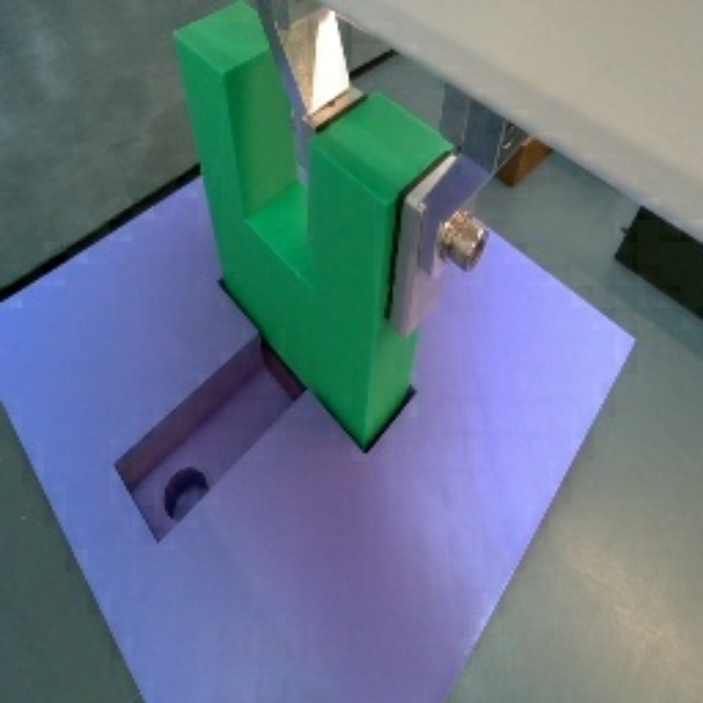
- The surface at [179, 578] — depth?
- About 152 mm
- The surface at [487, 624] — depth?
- About 198 mm
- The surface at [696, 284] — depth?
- About 288 mm
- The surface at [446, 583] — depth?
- About 154 mm
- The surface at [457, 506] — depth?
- About 168 mm
